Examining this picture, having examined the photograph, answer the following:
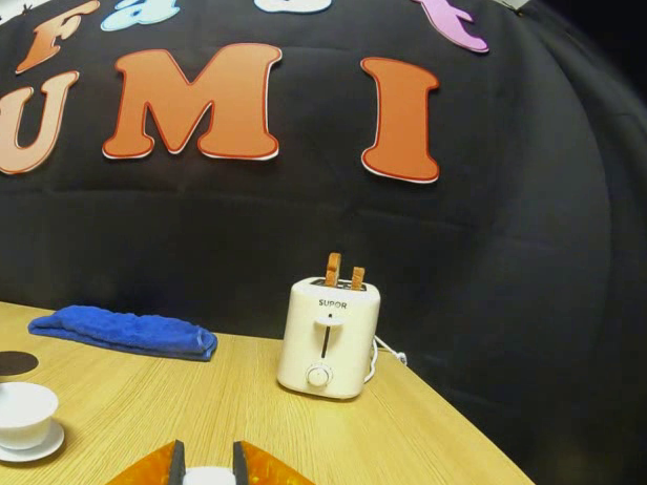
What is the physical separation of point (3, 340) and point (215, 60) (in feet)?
2.330

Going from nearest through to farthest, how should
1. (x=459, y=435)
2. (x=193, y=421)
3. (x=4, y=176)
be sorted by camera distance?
(x=193, y=421) → (x=459, y=435) → (x=4, y=176)

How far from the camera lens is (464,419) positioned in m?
0.367

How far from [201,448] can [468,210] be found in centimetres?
60.4

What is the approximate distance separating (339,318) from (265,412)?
0.151 m

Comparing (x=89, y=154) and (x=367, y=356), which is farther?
(x=89, y=154)

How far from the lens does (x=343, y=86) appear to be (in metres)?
0.566

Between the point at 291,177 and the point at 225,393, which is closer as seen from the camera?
the point at 225,393

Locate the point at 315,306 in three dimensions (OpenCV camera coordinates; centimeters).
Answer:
(-0.8, 8.5, 39.6)

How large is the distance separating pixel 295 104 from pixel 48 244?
59.1cm

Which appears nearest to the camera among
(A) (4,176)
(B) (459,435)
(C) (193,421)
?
(C) (193,421)

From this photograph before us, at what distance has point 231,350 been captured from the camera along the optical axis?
0.535 m

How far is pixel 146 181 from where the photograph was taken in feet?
1.816

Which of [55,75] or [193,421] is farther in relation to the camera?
[55,75]

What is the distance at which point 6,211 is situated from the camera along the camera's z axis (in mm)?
506

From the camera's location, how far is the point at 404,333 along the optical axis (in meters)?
0.620

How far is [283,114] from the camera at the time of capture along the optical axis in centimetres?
56.0

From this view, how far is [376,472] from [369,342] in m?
0.184

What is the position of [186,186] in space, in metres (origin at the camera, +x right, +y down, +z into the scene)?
(-0.237, -0.121, 0.561)

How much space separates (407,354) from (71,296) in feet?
2.321

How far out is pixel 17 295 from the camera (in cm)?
51.3

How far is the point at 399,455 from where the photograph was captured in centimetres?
27.4

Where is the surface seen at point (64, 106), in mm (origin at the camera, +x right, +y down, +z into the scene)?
(-514, -384, 525)
